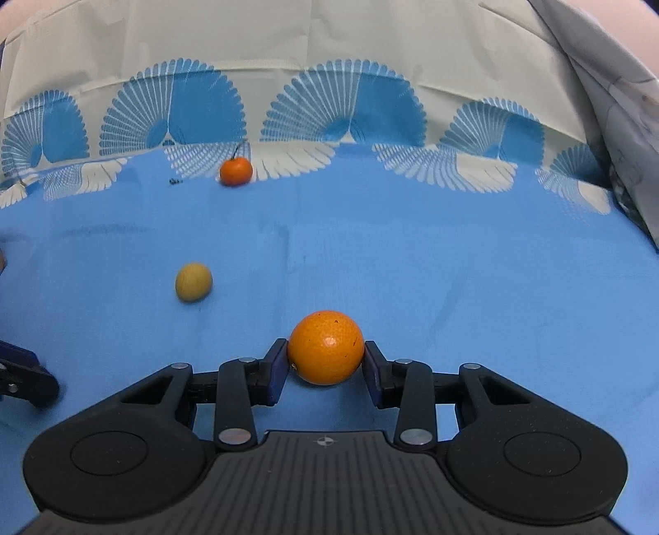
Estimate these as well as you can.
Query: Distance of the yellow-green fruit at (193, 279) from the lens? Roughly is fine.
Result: roughly 8 inches
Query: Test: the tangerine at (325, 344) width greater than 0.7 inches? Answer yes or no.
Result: yes
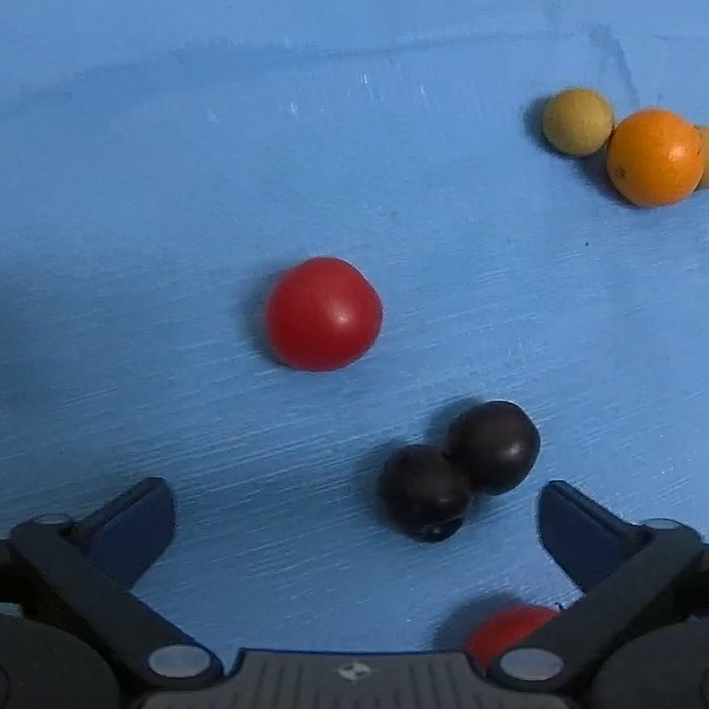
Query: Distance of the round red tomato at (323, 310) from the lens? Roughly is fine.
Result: roughly 6 inches
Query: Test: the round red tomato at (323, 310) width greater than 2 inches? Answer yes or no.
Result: no
